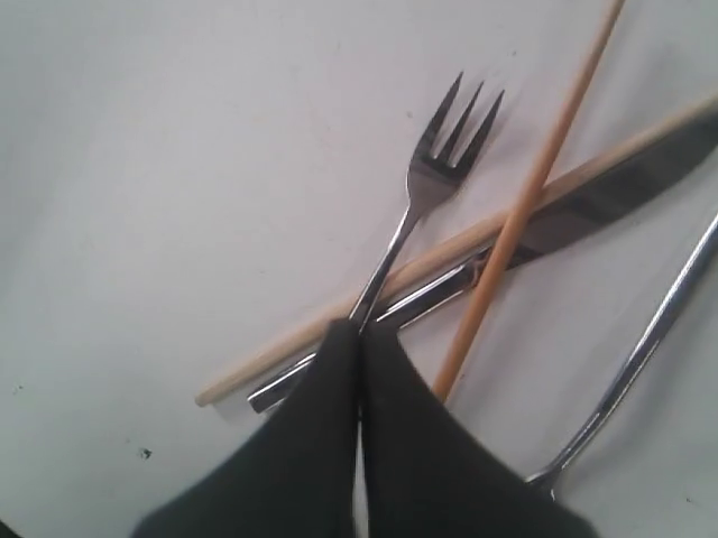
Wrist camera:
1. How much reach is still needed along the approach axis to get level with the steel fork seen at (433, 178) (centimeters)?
12.1 centimeters
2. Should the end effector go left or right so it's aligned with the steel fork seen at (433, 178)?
right
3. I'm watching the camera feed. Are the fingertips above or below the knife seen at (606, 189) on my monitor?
below
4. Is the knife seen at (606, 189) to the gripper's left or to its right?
right
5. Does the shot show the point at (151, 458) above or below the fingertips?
below
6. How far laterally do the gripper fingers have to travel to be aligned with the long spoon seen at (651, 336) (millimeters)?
right by 117 millimeters
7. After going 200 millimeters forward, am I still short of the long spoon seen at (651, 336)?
no
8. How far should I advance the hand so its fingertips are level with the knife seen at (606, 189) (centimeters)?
11.0 centimeters
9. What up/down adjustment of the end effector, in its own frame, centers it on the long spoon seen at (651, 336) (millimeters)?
down by 35 millimeters
